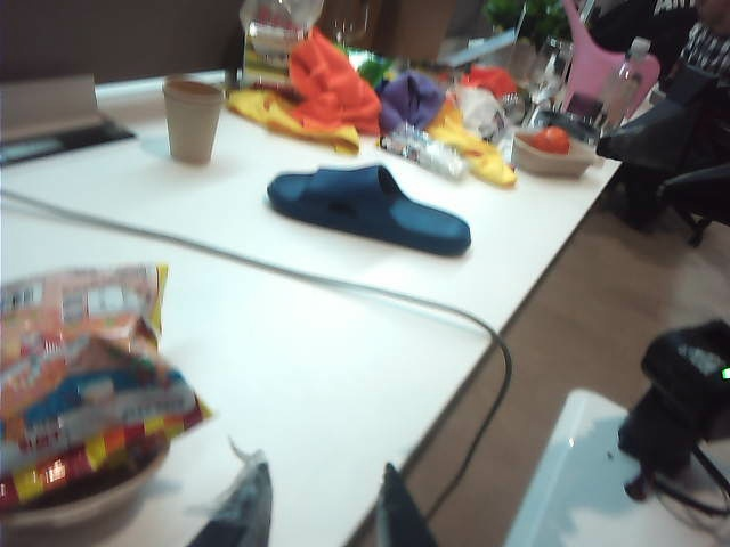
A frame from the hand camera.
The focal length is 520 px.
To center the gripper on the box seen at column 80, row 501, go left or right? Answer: Left.
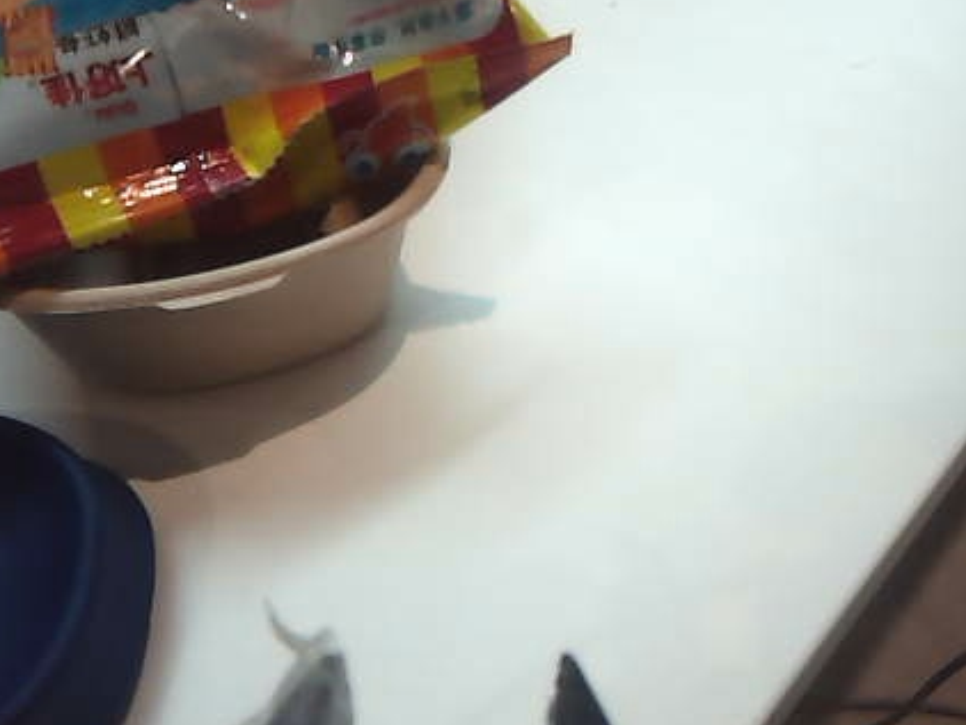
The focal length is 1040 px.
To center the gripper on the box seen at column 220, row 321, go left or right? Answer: Left.
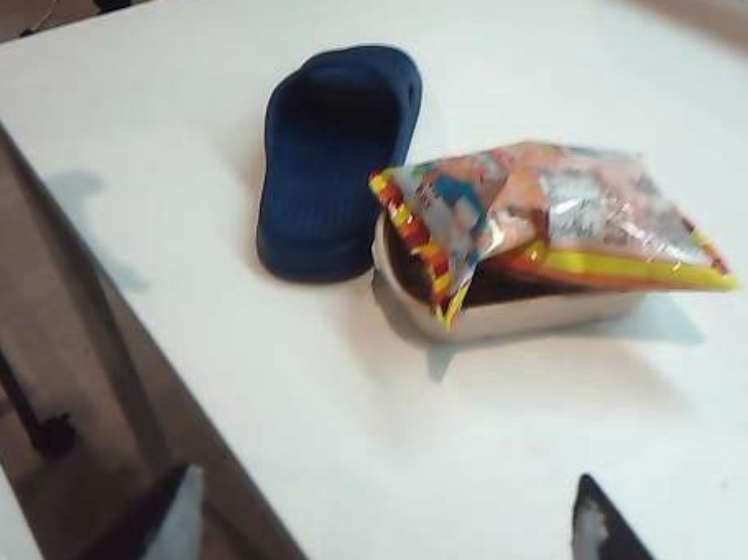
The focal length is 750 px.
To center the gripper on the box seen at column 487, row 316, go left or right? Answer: Right.
